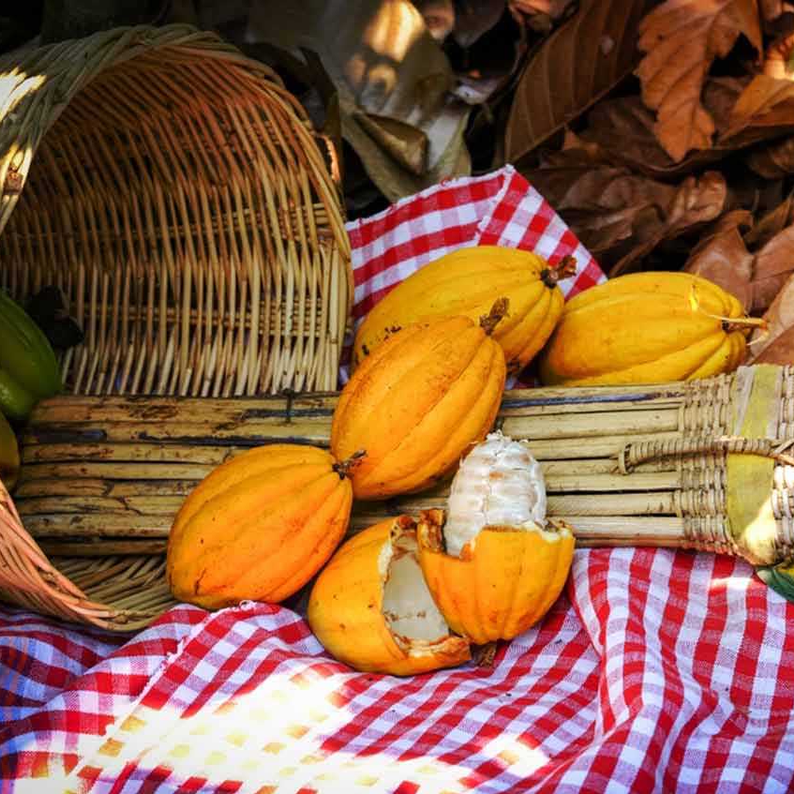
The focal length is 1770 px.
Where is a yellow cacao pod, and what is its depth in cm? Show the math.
Location: (475, 298)
Edges: (368, 313), (571, 274)
Apparent span = √((571 − 368)² + (313 − 274)²) = 207 px
True span ≈ 16.9 cm
Distance from the camera = focal length × true span / apparent span = 1770 × 16.9 / 207 = 144.5 cm
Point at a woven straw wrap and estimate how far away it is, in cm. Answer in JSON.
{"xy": [756, 463], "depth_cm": 130.5}
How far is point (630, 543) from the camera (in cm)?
134.3
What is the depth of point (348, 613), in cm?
128.2
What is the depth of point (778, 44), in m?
1.74
